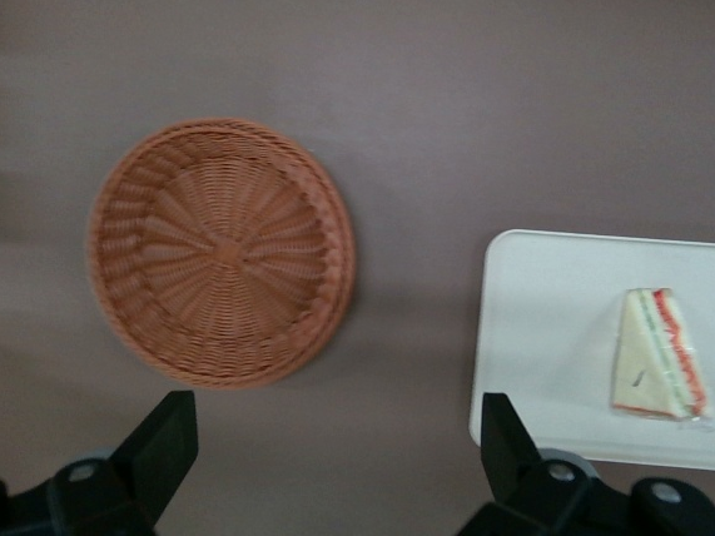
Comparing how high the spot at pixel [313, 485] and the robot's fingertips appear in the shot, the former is lower.
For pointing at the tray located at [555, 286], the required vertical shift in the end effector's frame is down.
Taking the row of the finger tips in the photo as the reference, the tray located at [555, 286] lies above it.
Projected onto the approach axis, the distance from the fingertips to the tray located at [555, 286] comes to 38.8cm.
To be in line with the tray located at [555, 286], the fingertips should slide 21.7cm to the right.
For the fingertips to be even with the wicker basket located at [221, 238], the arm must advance 39.9cm.
